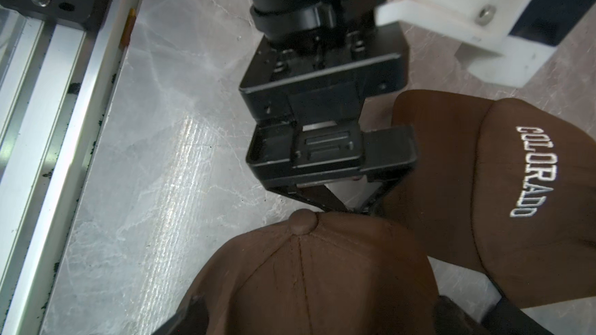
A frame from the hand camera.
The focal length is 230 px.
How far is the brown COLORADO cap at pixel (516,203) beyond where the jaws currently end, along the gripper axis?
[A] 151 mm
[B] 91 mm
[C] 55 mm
[B]
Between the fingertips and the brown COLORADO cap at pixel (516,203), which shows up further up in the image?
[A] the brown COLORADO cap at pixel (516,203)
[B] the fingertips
[A]
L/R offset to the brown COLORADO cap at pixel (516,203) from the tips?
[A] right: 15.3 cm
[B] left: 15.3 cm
[A]
